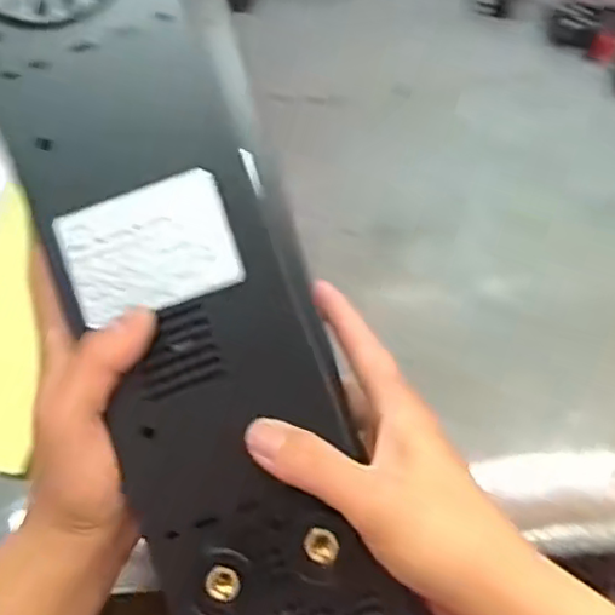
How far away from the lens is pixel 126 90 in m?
0.329

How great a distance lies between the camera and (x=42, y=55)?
326mm

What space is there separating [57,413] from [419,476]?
5.97 inches

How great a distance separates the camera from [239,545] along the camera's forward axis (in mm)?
327

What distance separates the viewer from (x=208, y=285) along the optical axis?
12.87 inches

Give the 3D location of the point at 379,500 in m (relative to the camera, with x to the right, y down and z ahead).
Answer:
(0.028, 0.077, 0.313)

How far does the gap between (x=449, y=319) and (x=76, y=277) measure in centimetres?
30.5

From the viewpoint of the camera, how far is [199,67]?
33.5cm

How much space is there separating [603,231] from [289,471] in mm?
350

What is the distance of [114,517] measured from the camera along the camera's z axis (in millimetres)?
335

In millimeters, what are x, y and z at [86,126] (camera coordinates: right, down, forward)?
(-97, -80, 329)

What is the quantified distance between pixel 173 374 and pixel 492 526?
0.144 meters

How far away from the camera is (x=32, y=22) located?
0.326 metres

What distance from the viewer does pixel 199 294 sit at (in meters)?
0.327

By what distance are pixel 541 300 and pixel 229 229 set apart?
30.2 centimetres

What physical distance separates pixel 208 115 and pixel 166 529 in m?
0.182

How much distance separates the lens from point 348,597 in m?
0.329

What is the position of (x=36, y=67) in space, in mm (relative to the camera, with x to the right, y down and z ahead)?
(-118, -105, 326)
